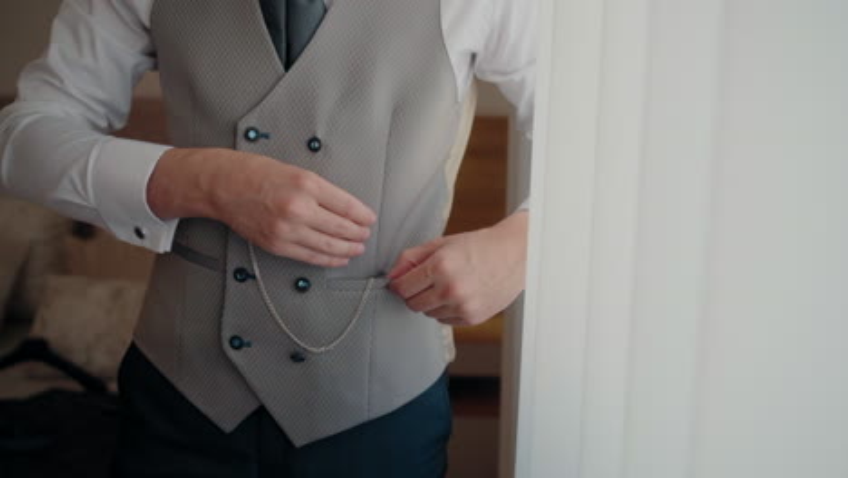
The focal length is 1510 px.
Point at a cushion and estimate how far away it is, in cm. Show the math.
Location: (89, 319)
Edge pixels: (37, 312), (133, 328)
Span in the image = √((133 − 37)² + (328 − 312)²) = 97 px
Actual span ≈ 17.1 cm
Depth = focal length × actual span / span in the image = 1510 × 17.1 / 97 = 266.2 cm
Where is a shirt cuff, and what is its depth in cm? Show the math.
Location: (129, 192)
Edge pixels: (111, 138), (147, 248)
Span in the image = √((147 − 111)² + (248 − 138)²) = 116 px
Actual span ≈ 9.2 cm
Depth = focal length × actual span / span in the image = 1510 × 9.2 / 116 = 119.8 cm
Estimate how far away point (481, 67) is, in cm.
129.0
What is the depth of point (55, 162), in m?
1.20
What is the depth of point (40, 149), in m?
1.20
